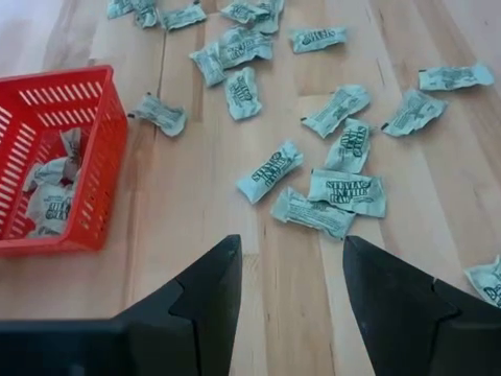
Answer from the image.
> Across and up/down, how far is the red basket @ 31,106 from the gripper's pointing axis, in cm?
21.6 to the left, 2.5 up
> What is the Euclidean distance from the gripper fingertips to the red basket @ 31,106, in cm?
30.1
